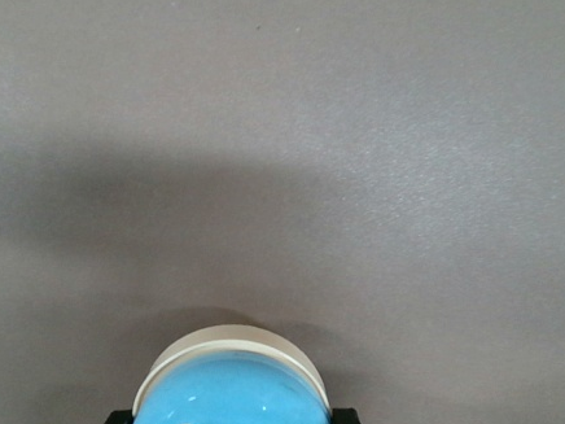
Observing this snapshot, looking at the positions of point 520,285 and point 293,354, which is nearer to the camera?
point 293,354

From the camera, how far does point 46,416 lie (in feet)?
0.561

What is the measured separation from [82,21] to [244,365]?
122 millimetres

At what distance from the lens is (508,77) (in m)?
0.169

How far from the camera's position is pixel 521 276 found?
0.173 m

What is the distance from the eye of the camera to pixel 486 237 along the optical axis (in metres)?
0.172

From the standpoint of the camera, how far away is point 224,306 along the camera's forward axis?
0.561 feet

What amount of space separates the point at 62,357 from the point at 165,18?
0.120m

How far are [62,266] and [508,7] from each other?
171 mm

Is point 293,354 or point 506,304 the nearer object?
point 293,354

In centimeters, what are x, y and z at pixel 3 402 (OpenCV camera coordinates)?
(-10.0, 6.8, 17.1)

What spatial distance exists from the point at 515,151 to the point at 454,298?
5.3 cm

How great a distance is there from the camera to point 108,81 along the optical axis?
0.167 meters

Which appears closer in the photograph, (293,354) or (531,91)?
(293,354)

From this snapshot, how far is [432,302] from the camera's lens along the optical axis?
0.566 feet

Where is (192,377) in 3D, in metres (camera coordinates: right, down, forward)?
(-0.023, 0.043, 0.126)

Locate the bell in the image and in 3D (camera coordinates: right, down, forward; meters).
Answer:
[228,415], at (-0.013, 0.050, 0.119)

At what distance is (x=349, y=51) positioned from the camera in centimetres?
16.8
